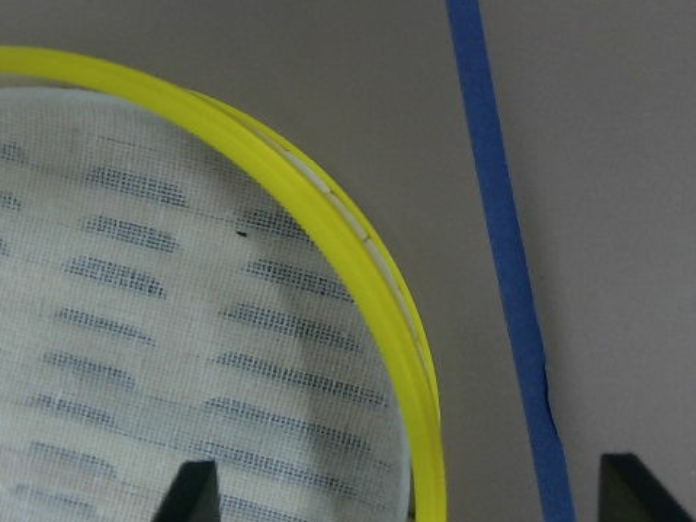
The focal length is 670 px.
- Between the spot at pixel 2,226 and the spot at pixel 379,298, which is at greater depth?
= spot at pixel 2,226
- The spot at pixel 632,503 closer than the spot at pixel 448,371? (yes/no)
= Yes.
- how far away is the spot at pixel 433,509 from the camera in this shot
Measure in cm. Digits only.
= 17.0
